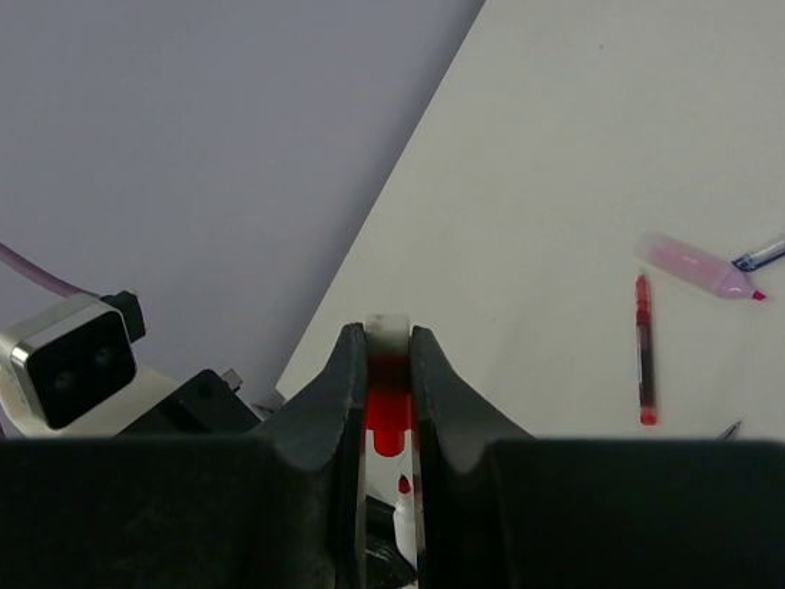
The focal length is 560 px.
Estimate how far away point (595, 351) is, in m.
0.44
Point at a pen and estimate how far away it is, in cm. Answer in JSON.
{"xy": [642, 290], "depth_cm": 42.9}
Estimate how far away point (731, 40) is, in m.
0.48
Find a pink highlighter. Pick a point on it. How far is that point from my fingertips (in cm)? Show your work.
Where the fingertips would meet: at (391, 341), depth: about 14.9 cm
Pink highlighter: at (699, 268), depth: about 39.8 cm
Forward = object depth - fingertip depth = 39.8 - 14.9 = 24.9 cm
Right of the fingertips: about 21.7 cm
Down from the fingertips: about -1.9 cm
Distance = sqrt(forward^2 + right^2 + down^2) = sqrt(24.9^2 + 21.7^2 + (-1.9)^2) = 33.1 cm
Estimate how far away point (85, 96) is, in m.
0.61
